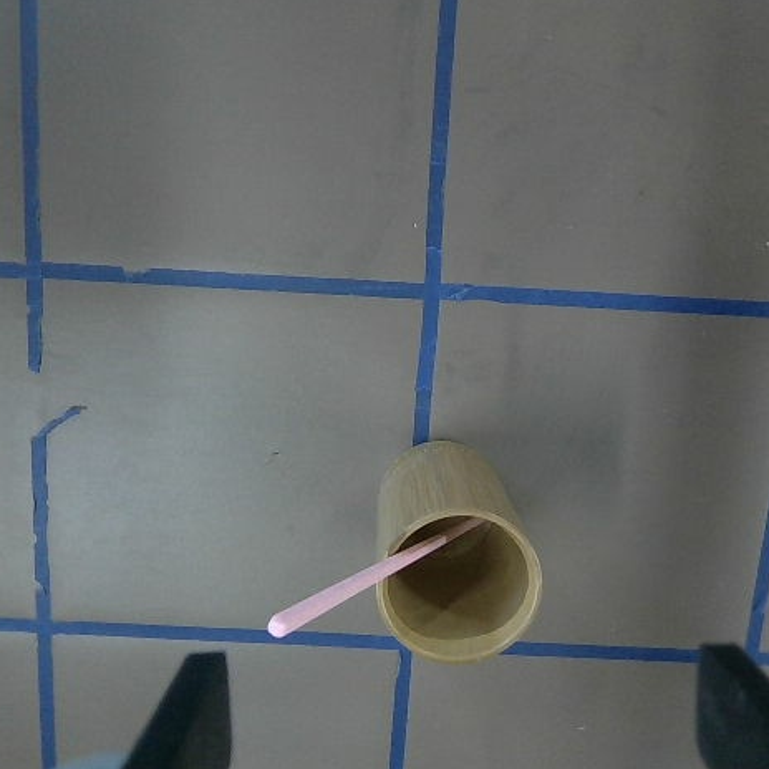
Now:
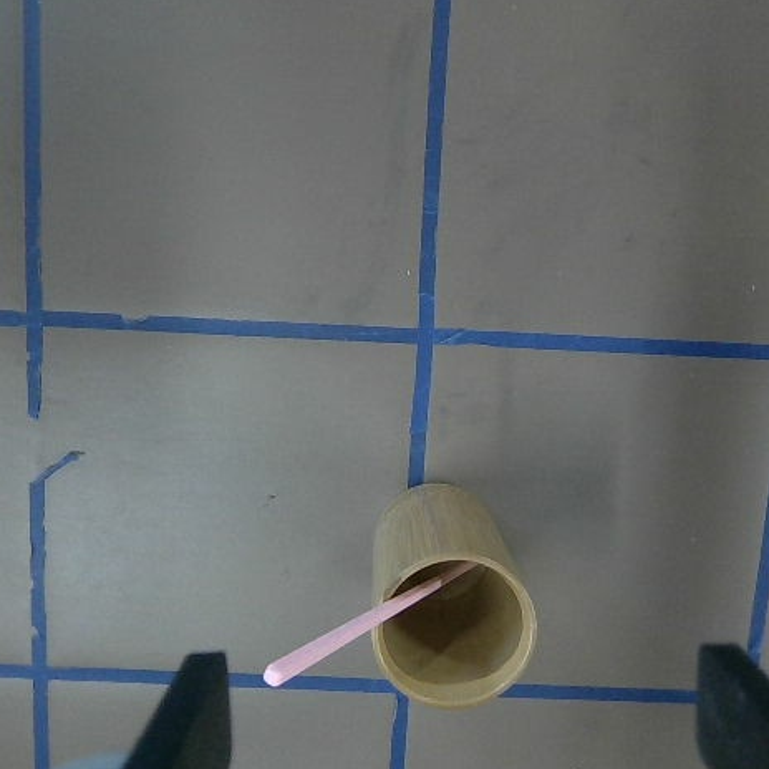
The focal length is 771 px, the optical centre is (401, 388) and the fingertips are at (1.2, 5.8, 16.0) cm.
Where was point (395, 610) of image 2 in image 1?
[399, 565]
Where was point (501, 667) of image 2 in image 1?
[505, 623]
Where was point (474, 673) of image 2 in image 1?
[478, 629]
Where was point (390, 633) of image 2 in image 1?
[394, 588]
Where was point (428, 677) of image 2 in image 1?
[432, 632]
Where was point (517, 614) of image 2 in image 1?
[522, 571]
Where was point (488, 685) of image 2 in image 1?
[491, 641]
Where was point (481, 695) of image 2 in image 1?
[484, 651]
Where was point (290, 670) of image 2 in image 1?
[294, 621]
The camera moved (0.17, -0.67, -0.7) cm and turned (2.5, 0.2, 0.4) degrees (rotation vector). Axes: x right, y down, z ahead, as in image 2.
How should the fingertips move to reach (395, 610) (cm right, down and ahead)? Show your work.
Same point in image 1: (399, 565)
Lens distortion: small
Without the rotation = (399, 565) rotated by (-2.5, -0.2, -0.4) degrees = (398, 601)
Shift in y = 601 − 610 = -9 px, too small to triangulate
Depth by eye ≈ 37.9 cm
Right of the camera = (x − centre x) × depth ÷ focal length = (395 − 401) × 37.9 ÷ 771 = -0.3 cm
Down from the camera = (y − centre y) × depth ÷ focal length = (610 − 388) × 37.9 ÷ 771 = 10.9 cm
Offset = (right, down, depth) − fingertips = (-0.3, 10.9, 37.9) − (1.2, 5.8, 16.0) = (-1.5, 5.1, 21.9) cm
Between the fingers? no
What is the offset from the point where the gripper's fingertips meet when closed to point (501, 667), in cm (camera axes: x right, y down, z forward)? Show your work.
Same point in image 1: (505, 623)
Lens distortion: small
Without the rotation = (505, 623) rotated by (-2.5, -0.2, -0.4) degrees = (506, 659)
Shift in y = 659 − 667 = -8 px, too small to triangulate
Depth by eye ≈ 39.8 cm
Right of the camera = (x − centre x) × depth ÷ focal length = (501 − 401) × 39.8 ÷ 771 = 5.2 cm
Down from the camera = (y − centre y) × depth ÷ focal length = (667 − 388) × 39.8 ÷ 771 = 14.4 cm
Offset = (right, down, depth) − fingertips = (5.2, 14.4, 39.8) − (1.2, 5.8, 16.0) = (4.0, 8.6, 23.8) cm
Between the fingers? no
